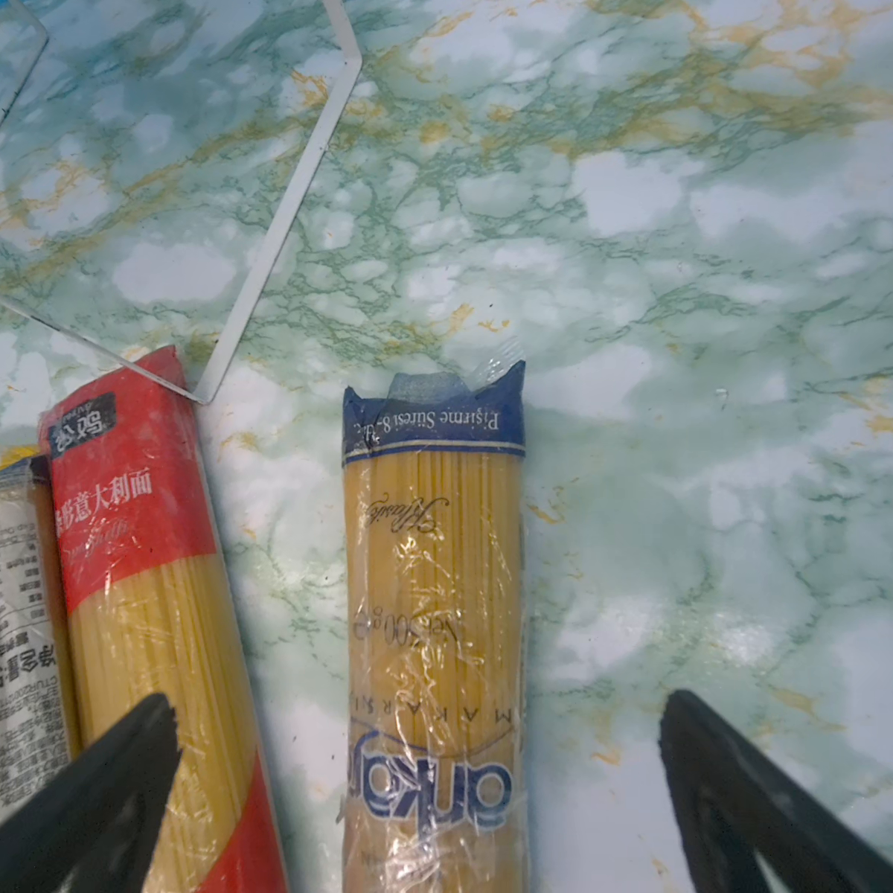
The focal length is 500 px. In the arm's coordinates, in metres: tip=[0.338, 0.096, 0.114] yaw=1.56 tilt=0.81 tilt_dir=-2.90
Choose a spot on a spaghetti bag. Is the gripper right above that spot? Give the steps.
Spaghetti bag: pixel (433, 441)
Going straight down, the gripper lands at: (464, 673)
Gap right in the picture ≈ -0.009 m
Gap up in the picture ≈ 0.072 m
Picture right, in the arm's axes = (cos(yaw), sin(yaw)) = (cos(1.56), sin(1.56)) = (0.011, 1.000)
Picture up, in the arm's axes = (-sin(yaw), cos(yaw)) = (-1.000, 0.011)
Move = gap right × picture right + gap up × picture up = -0.009 × (0.011, 1.000) + 0.072 × (-1.000, 0.011) = (-0.072, -0.008) m
Goal = tip + move = (0.338, 0.096) + (-0.072, -0.008) = (0.266, 0.088) m
Length of the move = √((-0.072)² + (-0.008)²) = 0.072 m
Lined up (within 0.02 m)? 0.072 ≥ 0.02, so no
